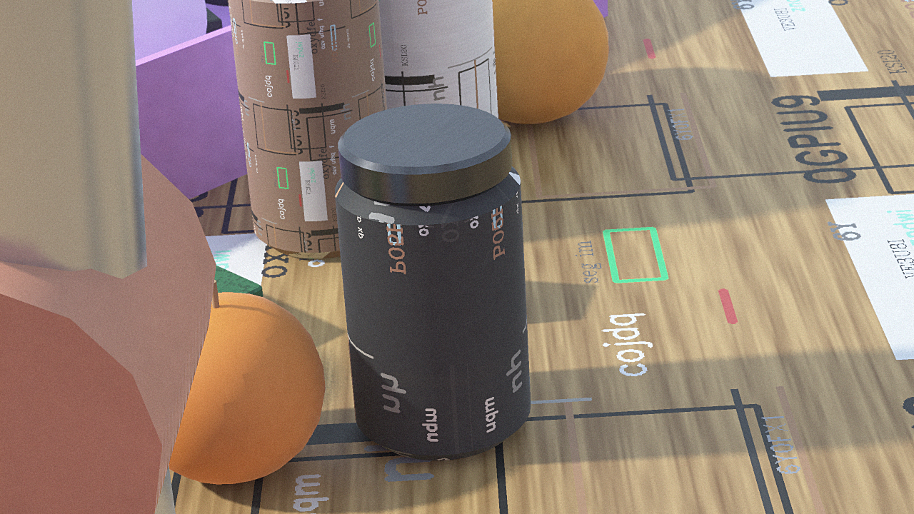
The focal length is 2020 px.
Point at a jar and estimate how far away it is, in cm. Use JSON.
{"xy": [433, 280], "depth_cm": 70.7}
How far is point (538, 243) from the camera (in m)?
0.907
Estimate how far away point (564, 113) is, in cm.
101.5
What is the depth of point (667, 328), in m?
0.828
